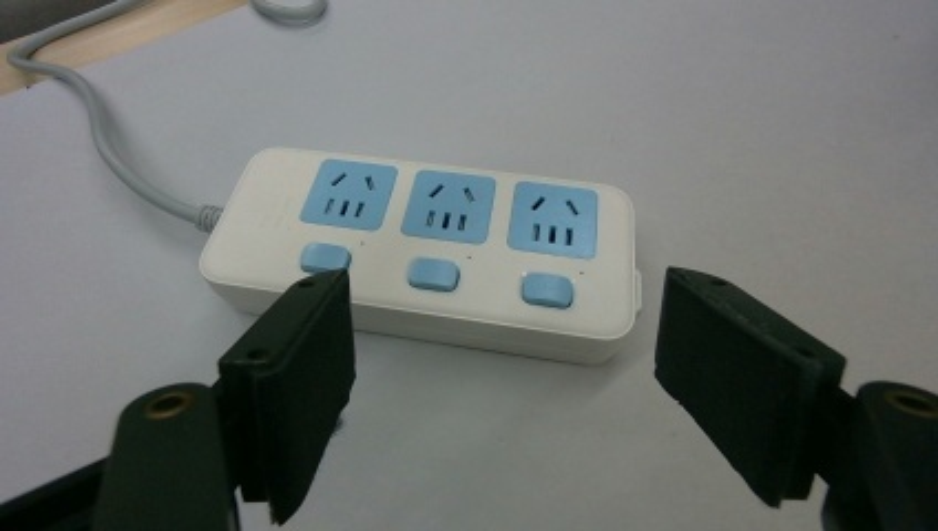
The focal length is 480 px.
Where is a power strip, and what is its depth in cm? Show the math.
Position in the image: (487, 255)
Endpoints: (219, 221), (638, 280)
Apparent size = sqrt((638 - 219)**2 + (280 - 221)**2) = 423 px
True size ~ 16.6 cm
Depth = focal length * true size / apparent size = 480 * 16.6 / 423 = 18.8 cm
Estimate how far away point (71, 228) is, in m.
0.227
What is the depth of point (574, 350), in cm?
18.0
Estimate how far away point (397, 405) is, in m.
0.184
